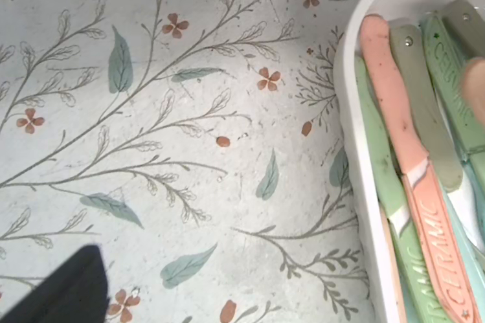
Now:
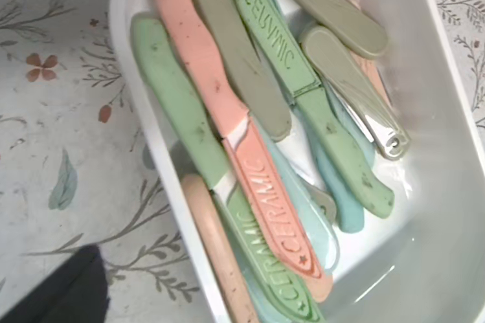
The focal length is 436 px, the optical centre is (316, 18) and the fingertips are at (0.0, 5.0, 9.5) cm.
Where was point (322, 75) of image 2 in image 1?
out of view
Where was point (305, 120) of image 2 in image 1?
[476, 179]
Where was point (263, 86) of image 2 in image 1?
[440, 137]
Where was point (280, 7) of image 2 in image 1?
[465, 66]
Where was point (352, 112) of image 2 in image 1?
out of view
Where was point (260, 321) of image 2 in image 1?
out of view
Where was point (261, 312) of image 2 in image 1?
out of view
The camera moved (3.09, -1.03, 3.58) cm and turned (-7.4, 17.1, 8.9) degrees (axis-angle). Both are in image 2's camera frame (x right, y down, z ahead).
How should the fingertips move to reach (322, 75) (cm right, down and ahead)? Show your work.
Same point in image 1: out of view, so can't triangulate
Depth: about 26.0 cm
Right of the camera: about 0.4 cm
Down from the camera: about 3.2 cm
Offset = (right, down, depth) - fingertips = (0.4, 3.2, 26.0) - (0.0, 5.0, 9.5) = (0.4, -1.8, 16.5) cm
Between the fingers? no
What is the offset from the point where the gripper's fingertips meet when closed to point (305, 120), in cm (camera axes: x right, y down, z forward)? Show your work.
Same point in image 1: (476, 179)
Lens distortion: small
Corrected for the turn = (476, 179) rotated by (7.4, -17.1, -8.9) degrees = (353, 95)
Parallax in x = 353 - 305 = 48 px
Pixels from centre = 353 - 316 = 37 px
Depth = (focal length * move right - pixels from centre * move ahead) / parallax = (436 * 3.09 - 37 * 3.58) / 48 = (1347.24 - 132.46) / 48 = 1214.78 / 48 = 25.3 cm
Right of the camera: about -0.6 cm
Down from the camera: about 5.5 cm
Offset = (right, down, depth) - fingertips = (-0.6, 5.5, 25.3) - (0.0, 5.0, 9.5) = (-0.6, 0.5, 15.8) cm
Between the fingers? no
